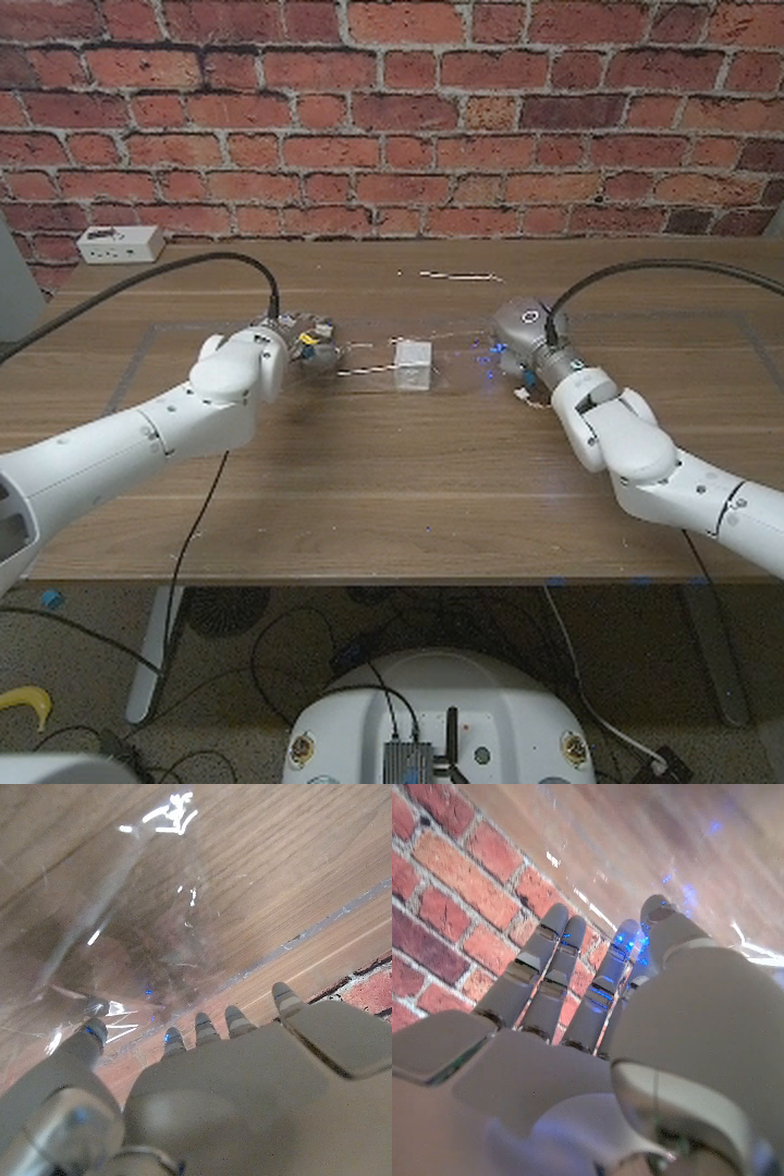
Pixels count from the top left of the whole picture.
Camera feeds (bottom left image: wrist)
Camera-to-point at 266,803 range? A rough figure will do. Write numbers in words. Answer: nine centimetres
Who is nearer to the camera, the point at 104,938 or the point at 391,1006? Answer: the point at 104,938
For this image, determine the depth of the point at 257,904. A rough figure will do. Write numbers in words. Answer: fourteen centimetres
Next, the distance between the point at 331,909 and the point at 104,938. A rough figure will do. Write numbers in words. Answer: eighteen centimetres
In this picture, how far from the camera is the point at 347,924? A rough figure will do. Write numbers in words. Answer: twenty-five centimetres
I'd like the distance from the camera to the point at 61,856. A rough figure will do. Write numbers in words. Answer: seven centimetres
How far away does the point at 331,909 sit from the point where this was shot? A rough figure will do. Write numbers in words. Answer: twenty centimetres
